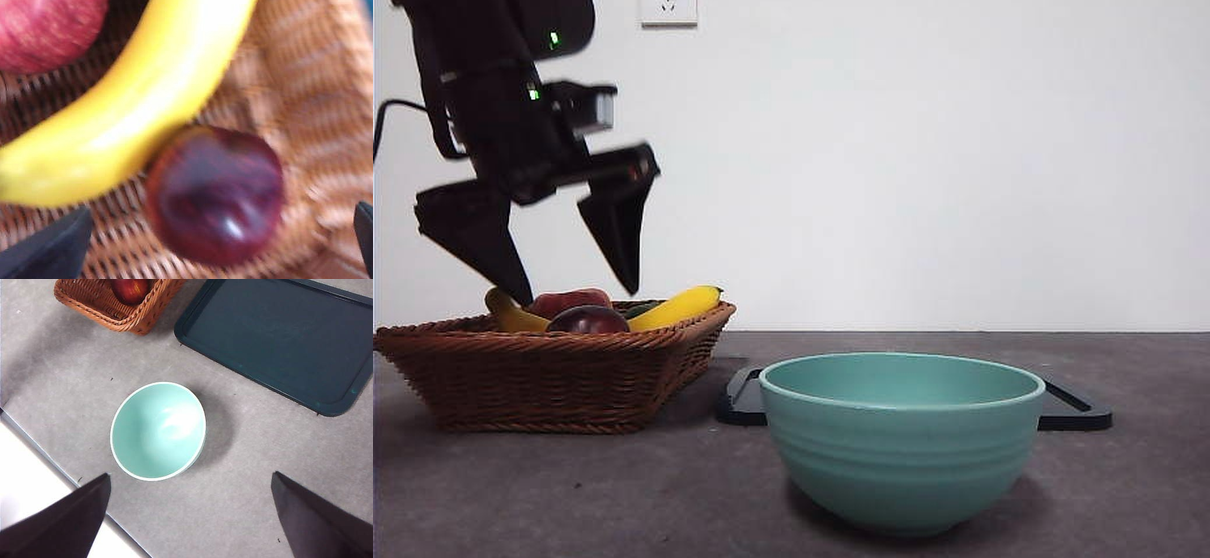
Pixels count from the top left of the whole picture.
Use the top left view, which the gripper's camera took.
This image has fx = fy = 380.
1. Quick one: lateral offset from the jaws to the yellow banana located at (142, 82)?
A: 3.5cm right
B: 3.5cm left
B
2. With 3cm more along my pointing direction, would I still be short of the yellow banana located at (142, 82)?
A: No
B: Yes
B
3. How far must I translate sideways so my jaws align with the plum located at (214, 195)?
0.5cm left
4. What vertical jog, in the end effector's frame, puts the fingertips in line with the yellow banana located at (142, 82)?
A: 3.3cm down
B: 3.3cm up
B
5. Relative to the gripper, how far over to the left or right is the red apple located at (28, 0)?
A: 6.9cm right
B: 6.9cm left
B
6. How far away does the red apple located at (28, 0) sit from the point where this was shot?
A: 13.2cm
B: 22.1cm
A
